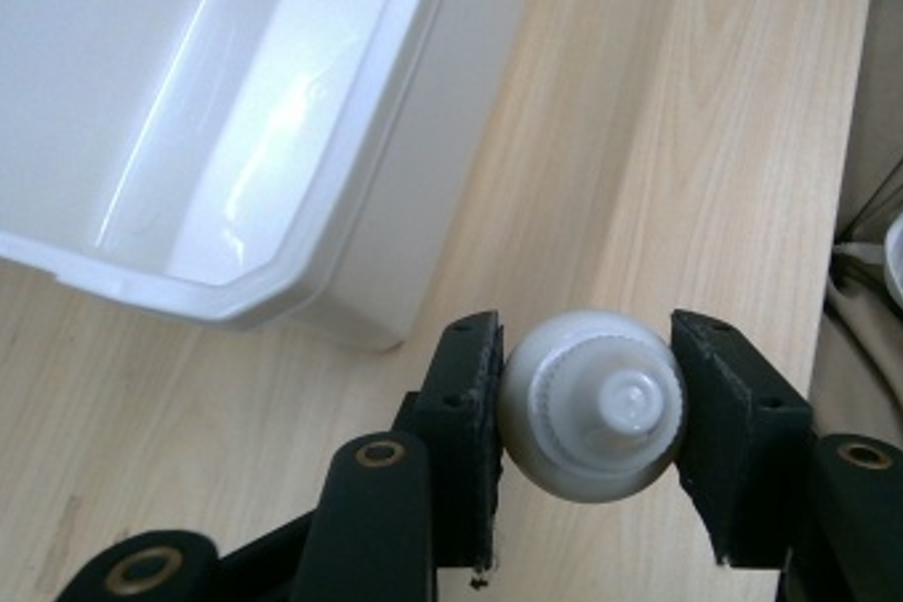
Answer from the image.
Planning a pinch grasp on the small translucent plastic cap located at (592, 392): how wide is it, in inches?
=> 1.1 in.
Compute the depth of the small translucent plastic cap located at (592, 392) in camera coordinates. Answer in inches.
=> 3.2 in.
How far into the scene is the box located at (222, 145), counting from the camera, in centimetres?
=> 27.0 cm.
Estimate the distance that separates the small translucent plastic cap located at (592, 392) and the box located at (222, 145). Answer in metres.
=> 0.260 m.
